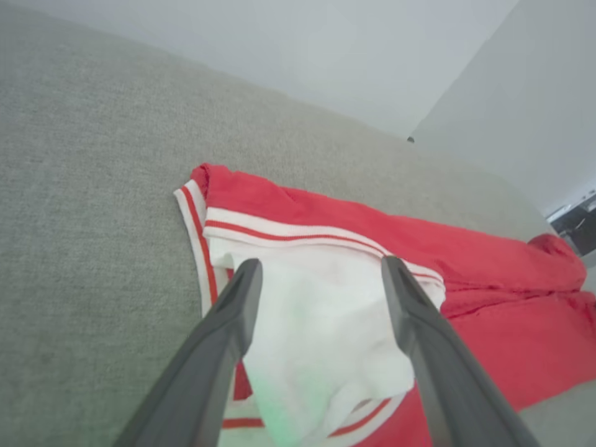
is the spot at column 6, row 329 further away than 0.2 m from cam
No.

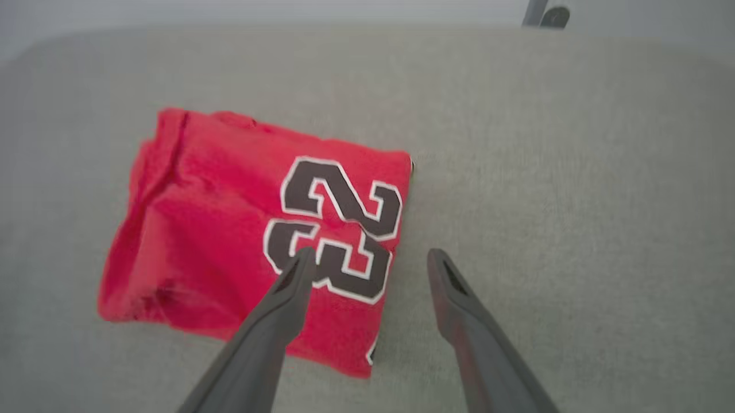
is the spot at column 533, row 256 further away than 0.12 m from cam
Yes.

